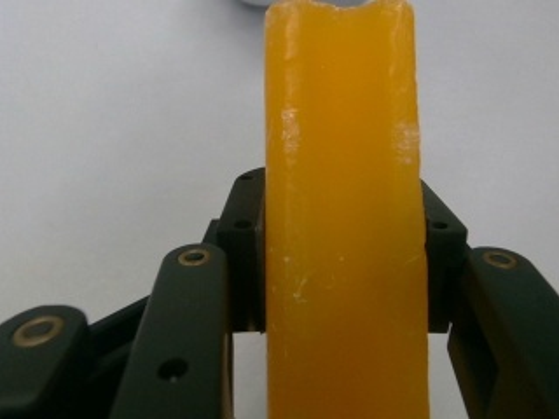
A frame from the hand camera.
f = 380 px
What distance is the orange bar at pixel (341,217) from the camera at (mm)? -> It's 77 millimeters away.
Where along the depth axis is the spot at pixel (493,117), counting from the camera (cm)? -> Estimated at 22.3 centimeters.
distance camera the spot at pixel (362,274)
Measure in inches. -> About 3.0 inches from the camera.
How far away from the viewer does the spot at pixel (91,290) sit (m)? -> The spot at pixel (91,290) sits about 0.204 meters away.
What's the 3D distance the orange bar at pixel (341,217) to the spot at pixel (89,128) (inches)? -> Somewhere around 8.0 inches.
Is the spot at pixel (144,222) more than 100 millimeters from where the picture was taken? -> Yes.
